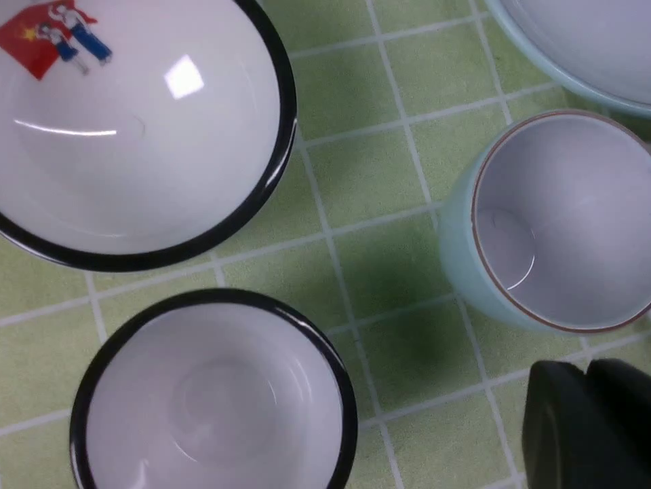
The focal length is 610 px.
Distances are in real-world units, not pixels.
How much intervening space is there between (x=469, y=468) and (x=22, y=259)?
196 millimetres

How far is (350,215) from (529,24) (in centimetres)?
11.6

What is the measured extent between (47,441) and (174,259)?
0.095 m

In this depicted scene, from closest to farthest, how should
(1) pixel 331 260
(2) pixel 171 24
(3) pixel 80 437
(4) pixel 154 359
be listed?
(3) pixel 80 437
(4) pixel 154 359
(2) pixel 171 24
(1) pixel 331 260

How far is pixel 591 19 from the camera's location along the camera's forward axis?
0.282 m

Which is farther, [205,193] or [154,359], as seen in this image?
[205,193]

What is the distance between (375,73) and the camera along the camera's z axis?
0.887ft

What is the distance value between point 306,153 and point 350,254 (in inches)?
1.85

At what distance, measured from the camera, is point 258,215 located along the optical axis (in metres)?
0.254

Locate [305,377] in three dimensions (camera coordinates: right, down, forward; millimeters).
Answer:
(-6, 42, 194)

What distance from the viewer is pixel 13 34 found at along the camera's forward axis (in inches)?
8.52

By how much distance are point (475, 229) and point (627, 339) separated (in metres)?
0.128

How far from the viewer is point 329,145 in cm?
26.3

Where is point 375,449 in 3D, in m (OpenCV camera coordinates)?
(0.020, 0.083, 0.247)

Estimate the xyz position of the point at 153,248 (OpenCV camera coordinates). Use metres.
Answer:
(-0.055, 0.001, 0.198)

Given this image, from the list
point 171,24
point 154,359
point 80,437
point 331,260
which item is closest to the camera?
point 80,437

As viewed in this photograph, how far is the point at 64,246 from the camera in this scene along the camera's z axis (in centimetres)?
19.3

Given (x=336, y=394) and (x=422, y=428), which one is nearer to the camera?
(x=336, y=394)

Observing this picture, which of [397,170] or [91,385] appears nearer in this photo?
[91,385]

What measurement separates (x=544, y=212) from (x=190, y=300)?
0.158 meters

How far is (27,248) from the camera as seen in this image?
19.0 cm

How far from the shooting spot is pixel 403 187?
0.868ft

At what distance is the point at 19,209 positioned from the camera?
20.0 cm
